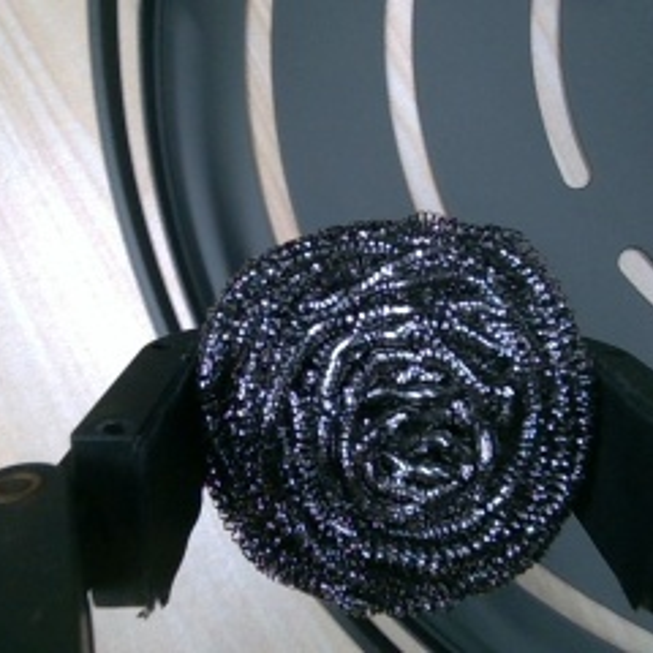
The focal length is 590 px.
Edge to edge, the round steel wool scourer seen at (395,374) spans 46 millimeters.
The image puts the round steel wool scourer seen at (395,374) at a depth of 66 millimeters.
